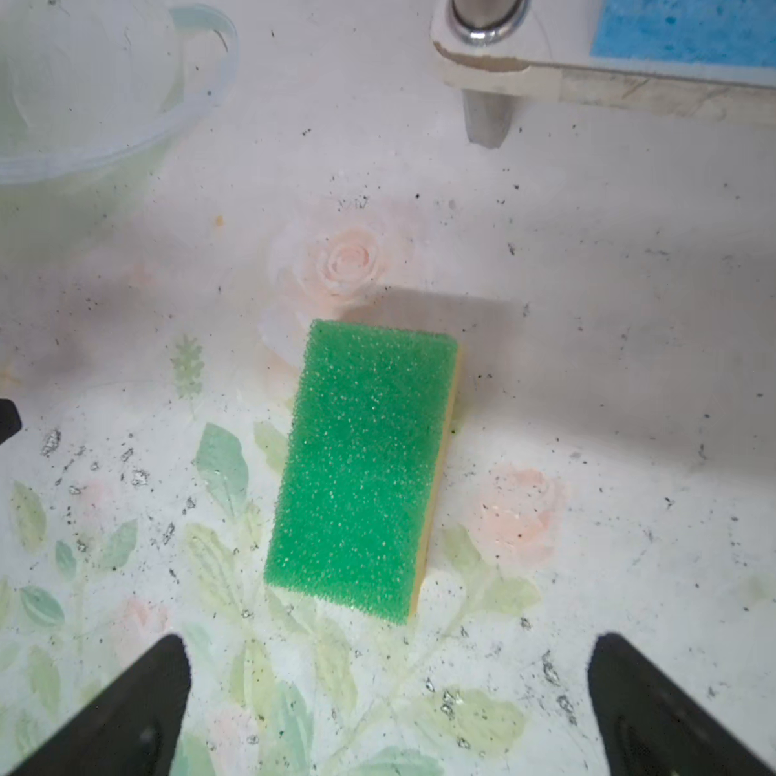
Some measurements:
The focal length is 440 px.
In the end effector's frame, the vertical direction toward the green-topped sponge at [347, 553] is down.
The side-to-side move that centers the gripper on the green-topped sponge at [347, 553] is 0.016 metres to the left.
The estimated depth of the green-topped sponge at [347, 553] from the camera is 0.188 metres.
